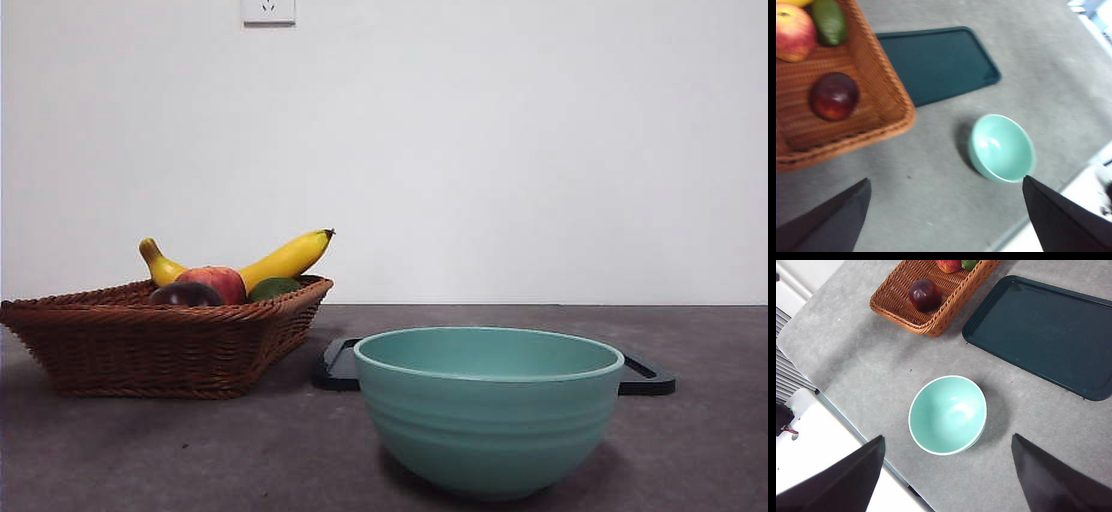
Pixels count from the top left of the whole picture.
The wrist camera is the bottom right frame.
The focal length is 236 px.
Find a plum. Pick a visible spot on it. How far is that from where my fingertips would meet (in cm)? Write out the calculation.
Where the fingertips would meet: pixel (950, 442), depth ≈ 12.3 cm
Plum: pixel (924, 293), depth ≈ 46.5 cm
Ahead = object depth - fingertip depth = 46.5 - 12.3 = 34.2 cm
Right of the fingertips ≈ -4.8 cm
Down from the fingertips ≈ -20.9 cm
Straight-line distance = √(ahead² + right² + down²) = √(34.2² + (-4.8)² + (-20.9)²) = 40.4 cm
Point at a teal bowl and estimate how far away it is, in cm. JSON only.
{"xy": [948, 414], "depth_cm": 39.0}
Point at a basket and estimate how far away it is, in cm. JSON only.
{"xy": [949, 299], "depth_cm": 42.2}
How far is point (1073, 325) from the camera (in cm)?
38.1
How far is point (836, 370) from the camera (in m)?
0.543
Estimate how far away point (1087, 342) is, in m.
0.362
